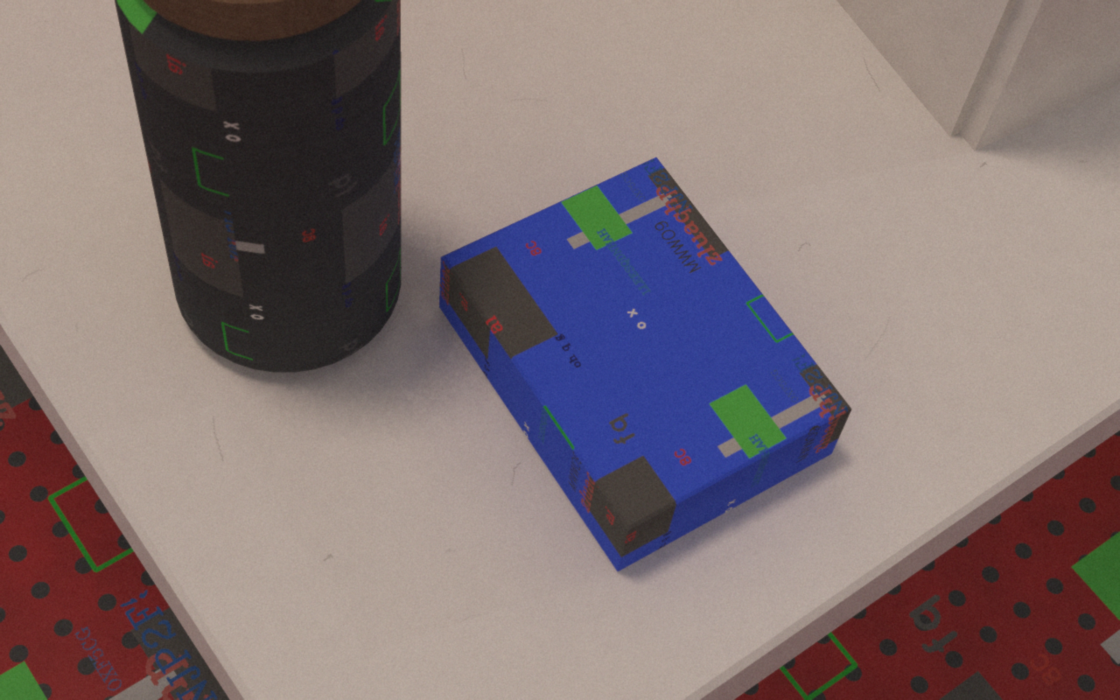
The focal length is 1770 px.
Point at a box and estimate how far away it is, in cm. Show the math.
Location: (640, 360)
Endpoints: (544, 208), (743, 503)
Span in the image = sqrt((743 - 544)^2 + (503 - 208)^2) = 356 px
True span: about 9.5 cm
Depth = focal length * true span / span in the image = 1770 * 9.5 / 356 = 47.2 cm
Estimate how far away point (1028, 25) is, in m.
0.486
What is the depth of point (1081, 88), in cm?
53.9
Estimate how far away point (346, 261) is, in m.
0.435
